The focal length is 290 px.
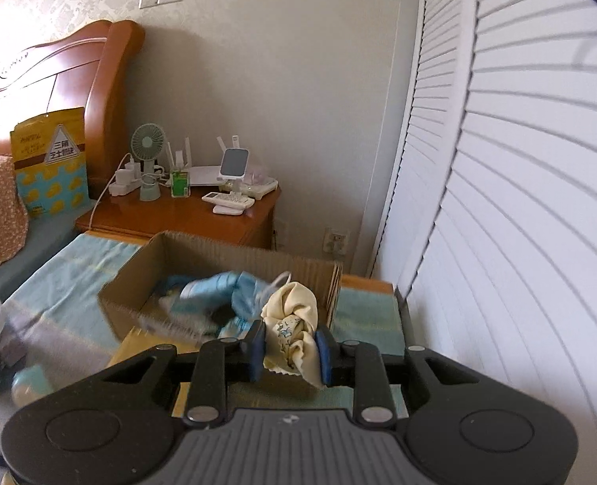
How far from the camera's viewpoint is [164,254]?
13.80 inches

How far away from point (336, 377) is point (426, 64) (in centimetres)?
71.6

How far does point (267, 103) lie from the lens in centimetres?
81.1

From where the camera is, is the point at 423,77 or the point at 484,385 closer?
the point at 484,385

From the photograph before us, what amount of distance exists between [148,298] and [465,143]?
1.345 feet

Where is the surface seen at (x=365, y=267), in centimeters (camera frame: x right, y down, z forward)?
(22.8, 8.2, 99.0)

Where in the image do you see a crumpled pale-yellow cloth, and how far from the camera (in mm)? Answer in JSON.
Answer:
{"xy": [295, 325], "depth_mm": 124}

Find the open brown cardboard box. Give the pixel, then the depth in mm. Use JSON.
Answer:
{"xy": [127, 281], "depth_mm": 278}

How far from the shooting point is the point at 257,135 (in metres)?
0.861

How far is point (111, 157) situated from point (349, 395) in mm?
902

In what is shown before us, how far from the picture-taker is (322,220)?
0.968 m

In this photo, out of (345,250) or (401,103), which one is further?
(345,250)

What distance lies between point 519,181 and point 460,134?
14.6cm

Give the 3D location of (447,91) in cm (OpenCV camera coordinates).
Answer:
(26.1, -26.7, 42.1)

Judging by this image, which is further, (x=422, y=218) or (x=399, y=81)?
(x=399, y=81)

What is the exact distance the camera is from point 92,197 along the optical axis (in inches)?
30.37

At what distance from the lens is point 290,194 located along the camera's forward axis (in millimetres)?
940

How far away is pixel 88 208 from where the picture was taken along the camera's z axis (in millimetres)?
714

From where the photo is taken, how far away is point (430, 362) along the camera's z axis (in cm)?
8.2
